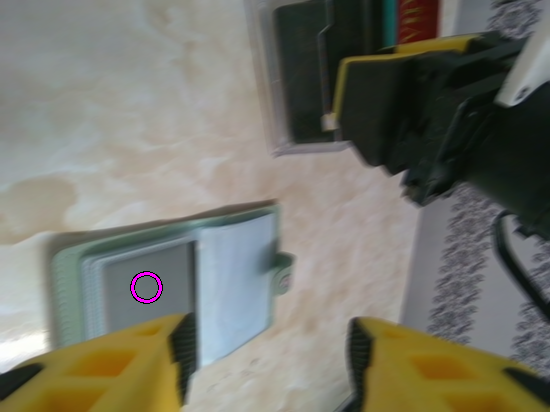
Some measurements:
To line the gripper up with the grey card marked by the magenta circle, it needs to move 6.3 cm to the left.
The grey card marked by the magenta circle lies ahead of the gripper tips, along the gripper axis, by 6.6 cm.
